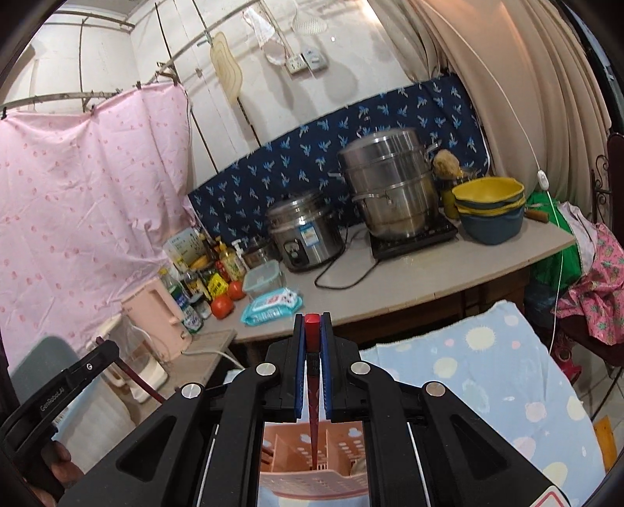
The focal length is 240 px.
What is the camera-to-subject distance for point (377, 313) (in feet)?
1.81

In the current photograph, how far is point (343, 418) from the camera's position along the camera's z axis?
0.06m

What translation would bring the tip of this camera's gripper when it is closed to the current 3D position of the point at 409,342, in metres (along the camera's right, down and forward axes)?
(0.195, 0.127, 0.317)

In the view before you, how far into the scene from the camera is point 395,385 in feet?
0.21

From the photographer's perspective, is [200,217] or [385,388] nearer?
[385,388]

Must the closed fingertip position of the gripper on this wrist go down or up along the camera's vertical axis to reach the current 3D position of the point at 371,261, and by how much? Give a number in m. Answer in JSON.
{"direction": "up", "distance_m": 0.038}

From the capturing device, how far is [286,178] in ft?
3.40

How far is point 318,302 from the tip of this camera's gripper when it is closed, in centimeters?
56.0

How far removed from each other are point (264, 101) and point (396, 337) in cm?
117.5

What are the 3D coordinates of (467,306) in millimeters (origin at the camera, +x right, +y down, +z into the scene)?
(492, 140, 652)

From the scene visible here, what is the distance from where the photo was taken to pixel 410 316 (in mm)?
654

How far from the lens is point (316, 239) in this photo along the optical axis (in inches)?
33.22

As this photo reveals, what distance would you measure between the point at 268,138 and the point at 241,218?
1.406 ft

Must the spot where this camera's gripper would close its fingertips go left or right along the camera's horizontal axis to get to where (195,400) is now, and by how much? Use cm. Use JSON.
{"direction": "left", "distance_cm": 3.6}

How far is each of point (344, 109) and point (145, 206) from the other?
0.97 m

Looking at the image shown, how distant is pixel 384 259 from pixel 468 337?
39.7cm

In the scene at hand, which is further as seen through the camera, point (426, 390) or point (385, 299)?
point (385, 299)

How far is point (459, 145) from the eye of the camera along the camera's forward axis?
76.0 centimetres

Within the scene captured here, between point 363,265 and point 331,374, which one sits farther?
point 363,265

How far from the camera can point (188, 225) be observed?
1184mm

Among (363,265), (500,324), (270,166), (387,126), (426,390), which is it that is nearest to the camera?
(426,390)

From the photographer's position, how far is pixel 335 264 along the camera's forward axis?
2.841ft

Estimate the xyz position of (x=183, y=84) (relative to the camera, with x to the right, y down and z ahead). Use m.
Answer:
(-0.743, -1.014, 0.950)

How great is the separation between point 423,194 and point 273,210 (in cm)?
50.7

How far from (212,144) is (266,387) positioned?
4.431ft

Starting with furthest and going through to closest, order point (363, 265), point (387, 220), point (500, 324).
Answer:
point (363, 265) → point (387, 220) → point (500, 324)

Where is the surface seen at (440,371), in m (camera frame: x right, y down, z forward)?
(0.221, 0.190, 0.350)
